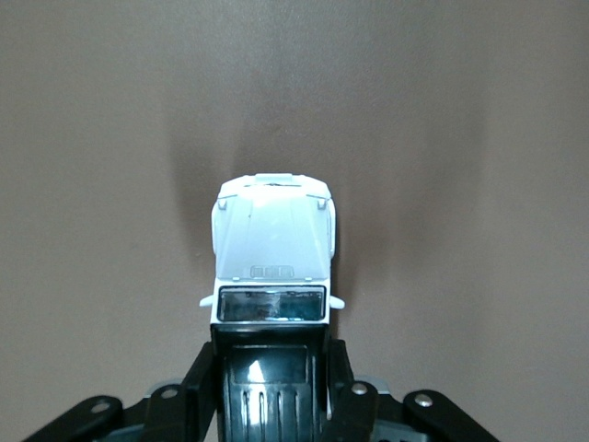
I want to know how far the spot at pixel (136, 389) is from the camera. (in metres) Number only. Answer: 0.188
I want to know how far the spot at pixel (86, 308) is from the camera. (in metres) Number only. Answer: 0.179
I want to know how far the spot at pixel (460, 349) is from the camera. (in metres) Number only. Answer: 0.181
I want to know how far the spot at pixel (557, 362) is from the camera. (in metres) Number only. Answer: 0.182
